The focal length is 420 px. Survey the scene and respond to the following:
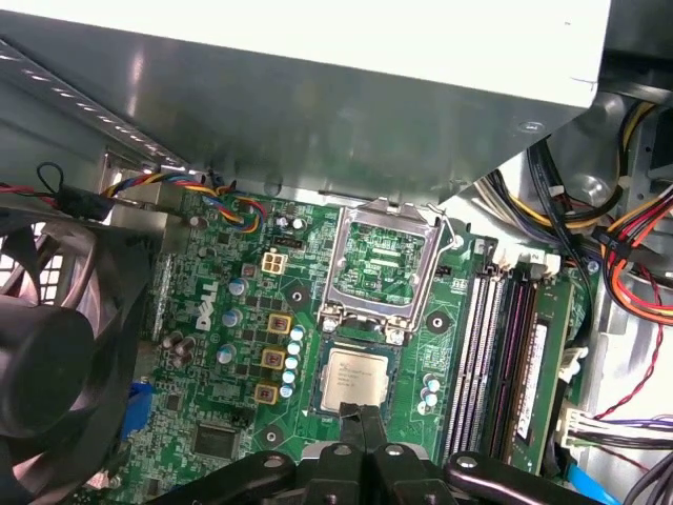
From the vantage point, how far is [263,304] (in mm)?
221

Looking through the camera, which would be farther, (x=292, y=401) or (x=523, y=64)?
(x=292, y=401)

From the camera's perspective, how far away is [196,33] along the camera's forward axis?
81 mm

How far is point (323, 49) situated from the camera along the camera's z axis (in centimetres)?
8.0

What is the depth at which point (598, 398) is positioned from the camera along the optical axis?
227 millimetres

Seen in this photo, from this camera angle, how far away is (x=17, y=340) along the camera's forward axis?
111mm

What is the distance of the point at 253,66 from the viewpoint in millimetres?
88

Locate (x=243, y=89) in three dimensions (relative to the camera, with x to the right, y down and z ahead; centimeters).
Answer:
(-2.3, -4.1, 10.2)

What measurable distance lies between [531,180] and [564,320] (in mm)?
84

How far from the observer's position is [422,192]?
183 millimetres

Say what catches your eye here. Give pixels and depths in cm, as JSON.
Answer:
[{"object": "motherboard", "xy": [227, 354], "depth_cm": 21.2}, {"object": "cpu", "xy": [355, 381], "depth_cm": 21.3}]

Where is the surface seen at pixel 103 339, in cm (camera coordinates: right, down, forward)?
(-9.2, 3.2, 16.2)

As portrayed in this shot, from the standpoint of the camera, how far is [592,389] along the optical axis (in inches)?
8.88

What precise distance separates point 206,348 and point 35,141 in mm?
124

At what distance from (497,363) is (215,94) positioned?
18.4 centimetres

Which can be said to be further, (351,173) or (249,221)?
(249,221)

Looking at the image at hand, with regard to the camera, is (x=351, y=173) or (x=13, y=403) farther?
(x=351, y=173)

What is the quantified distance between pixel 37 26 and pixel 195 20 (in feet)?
0.119
